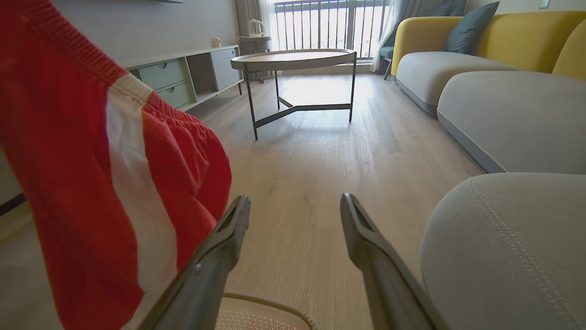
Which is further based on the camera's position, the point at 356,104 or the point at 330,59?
the point at 356,104

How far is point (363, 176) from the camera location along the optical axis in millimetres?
1009

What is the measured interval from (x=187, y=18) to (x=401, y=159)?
2247 mm

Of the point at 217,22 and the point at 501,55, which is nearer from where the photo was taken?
the point at 501,55

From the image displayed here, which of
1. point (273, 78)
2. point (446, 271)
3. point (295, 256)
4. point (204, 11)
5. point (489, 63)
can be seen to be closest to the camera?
point (446, 271)

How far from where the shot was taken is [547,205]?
0.296 m

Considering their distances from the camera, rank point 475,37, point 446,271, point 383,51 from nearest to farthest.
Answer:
1. point 446,271
2. point 475,37
3. point 383,51

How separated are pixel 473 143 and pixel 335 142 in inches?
25.48

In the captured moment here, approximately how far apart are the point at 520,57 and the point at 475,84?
69.7cm

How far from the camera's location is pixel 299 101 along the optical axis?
2121 mm

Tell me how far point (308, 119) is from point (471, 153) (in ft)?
3.289

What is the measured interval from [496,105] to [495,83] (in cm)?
17.2

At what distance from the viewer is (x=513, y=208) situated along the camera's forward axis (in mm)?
312

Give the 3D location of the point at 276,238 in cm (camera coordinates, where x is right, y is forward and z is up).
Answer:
(-5.2, 74.5, -24.3)

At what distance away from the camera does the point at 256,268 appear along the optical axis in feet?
2.139

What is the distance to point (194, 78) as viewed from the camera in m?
1.967

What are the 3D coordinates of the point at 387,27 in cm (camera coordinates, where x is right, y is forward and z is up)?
(124.4, 291.8, 178.8)

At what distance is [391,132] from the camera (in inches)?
54.60

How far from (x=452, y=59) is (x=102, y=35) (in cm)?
229.3

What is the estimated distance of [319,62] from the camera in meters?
1.163

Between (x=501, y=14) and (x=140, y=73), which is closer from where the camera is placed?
(x=140, y=73)

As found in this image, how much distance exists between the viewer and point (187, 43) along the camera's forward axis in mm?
2091

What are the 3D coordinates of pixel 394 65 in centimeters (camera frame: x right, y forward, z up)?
(110.8, 243.8, 106.7)
